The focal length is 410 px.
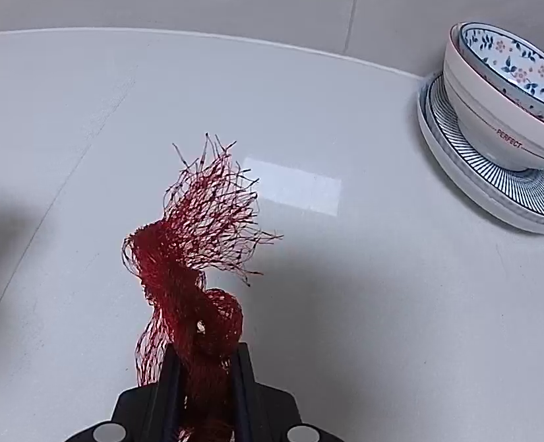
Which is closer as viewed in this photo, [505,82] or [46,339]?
[46,339]

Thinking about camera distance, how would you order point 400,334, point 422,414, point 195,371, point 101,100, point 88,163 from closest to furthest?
point 195,371 < point 422,414 < point 400,334 < point 88,163 < point 101,100

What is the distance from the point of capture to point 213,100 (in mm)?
355

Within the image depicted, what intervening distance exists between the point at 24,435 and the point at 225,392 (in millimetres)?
177

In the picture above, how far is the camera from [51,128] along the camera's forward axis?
0.326 metres

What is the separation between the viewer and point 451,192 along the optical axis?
0.319 m

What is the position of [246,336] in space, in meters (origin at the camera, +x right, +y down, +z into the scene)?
(-0.014, 0.069, 0.237)

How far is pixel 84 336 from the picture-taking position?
225 millimetres

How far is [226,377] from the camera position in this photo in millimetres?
100

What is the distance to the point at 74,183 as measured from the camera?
0.956 feet

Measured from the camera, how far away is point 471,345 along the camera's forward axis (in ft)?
0.805

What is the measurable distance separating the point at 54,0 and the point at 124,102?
0.214 m

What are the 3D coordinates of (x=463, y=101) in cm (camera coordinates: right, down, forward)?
(15.3, -9.5, 28.7)

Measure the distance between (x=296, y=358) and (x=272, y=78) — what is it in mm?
266

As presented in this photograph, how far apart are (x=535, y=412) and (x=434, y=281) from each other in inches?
4.97

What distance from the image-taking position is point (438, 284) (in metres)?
0.269

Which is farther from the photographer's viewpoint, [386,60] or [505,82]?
[386,60]

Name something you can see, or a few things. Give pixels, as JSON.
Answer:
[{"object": "red mesh net", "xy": [197, 256]}]
